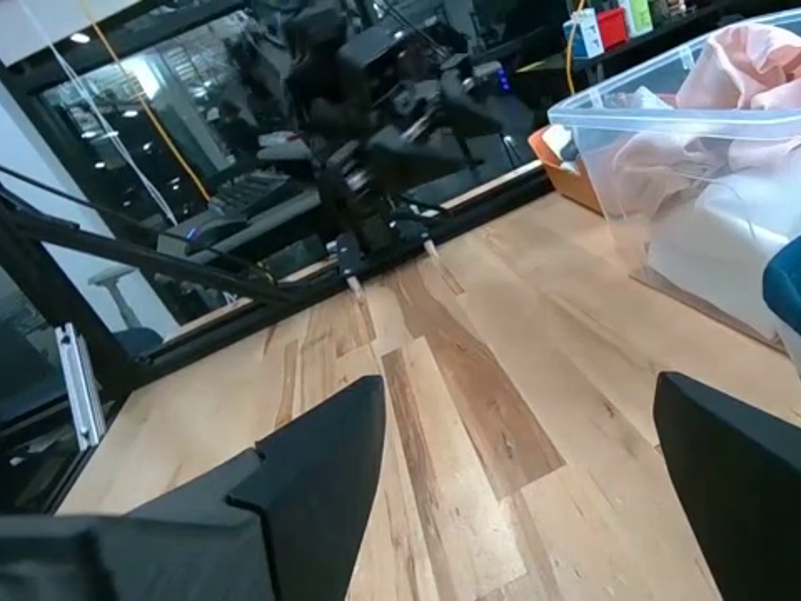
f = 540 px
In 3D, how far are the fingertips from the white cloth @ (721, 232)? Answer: 24.6 centimetres
